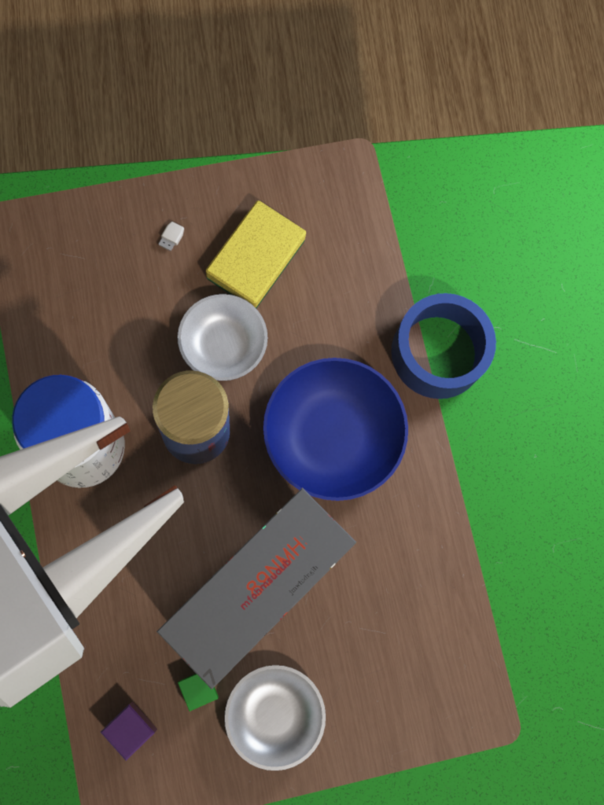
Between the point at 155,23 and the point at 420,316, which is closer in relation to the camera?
the point at 420,316

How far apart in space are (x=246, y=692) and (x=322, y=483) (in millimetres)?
208

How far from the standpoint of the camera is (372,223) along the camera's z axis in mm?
1057

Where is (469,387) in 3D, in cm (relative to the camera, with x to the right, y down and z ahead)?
(16.8, -1.5, 101.2)

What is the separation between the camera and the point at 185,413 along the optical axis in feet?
2.88

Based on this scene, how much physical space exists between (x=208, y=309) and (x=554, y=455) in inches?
14.85

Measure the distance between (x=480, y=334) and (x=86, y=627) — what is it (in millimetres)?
474

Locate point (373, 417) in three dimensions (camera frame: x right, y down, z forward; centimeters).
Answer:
(7.1, 1.5, 100.6)

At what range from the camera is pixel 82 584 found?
2.021ft

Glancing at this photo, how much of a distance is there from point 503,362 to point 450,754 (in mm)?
386

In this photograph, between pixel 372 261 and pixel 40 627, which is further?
pixel 372 261

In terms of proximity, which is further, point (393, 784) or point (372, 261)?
point (372, 261)

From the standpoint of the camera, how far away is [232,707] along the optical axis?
93.1 cm

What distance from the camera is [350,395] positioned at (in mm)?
1010

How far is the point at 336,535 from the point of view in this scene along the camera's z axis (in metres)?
0.79

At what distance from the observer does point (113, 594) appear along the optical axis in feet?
3.16

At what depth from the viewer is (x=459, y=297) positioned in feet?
3.26

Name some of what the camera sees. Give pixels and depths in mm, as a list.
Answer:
- bowl (274,718): 943 mm
